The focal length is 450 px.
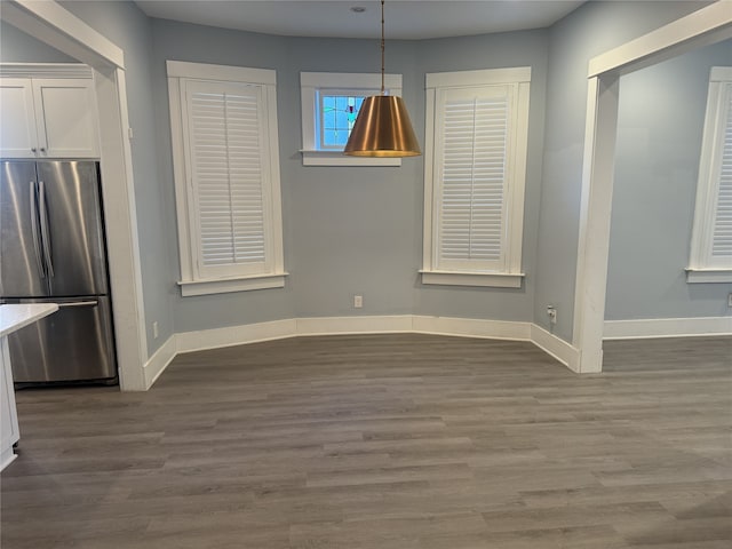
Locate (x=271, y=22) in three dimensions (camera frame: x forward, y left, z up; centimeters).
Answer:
(388, 81, 217)

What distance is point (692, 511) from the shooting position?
2.10 m

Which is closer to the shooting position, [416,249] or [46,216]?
[46,216]

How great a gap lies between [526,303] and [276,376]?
101 inches

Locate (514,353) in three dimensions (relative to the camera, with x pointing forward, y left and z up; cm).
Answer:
(421, -138, -74)

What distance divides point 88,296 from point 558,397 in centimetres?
355

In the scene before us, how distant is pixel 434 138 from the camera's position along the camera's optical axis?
448 centimetres

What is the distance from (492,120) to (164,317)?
3537 millimetres

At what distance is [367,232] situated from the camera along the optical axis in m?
4.69

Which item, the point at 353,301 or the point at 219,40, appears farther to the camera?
the point at 353,301

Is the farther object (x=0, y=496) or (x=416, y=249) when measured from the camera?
(x=416, y=249)

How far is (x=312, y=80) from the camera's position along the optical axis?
14.3 ft

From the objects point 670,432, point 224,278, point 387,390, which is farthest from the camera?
point 224,278

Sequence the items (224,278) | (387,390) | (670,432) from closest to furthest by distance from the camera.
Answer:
(670,432)
(387,390)
(224,278)

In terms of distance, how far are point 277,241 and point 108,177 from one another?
1.65 m

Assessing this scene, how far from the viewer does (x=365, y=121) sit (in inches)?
92.5

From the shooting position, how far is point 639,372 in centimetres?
375

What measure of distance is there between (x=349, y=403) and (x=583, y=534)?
1.66 m

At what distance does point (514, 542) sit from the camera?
1.92 metres

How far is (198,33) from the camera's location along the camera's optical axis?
13.0ft

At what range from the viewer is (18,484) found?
2324 millimetres

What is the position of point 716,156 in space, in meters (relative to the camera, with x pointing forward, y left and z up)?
(4.37, -3.39, 1.15)

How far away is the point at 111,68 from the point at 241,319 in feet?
7.85
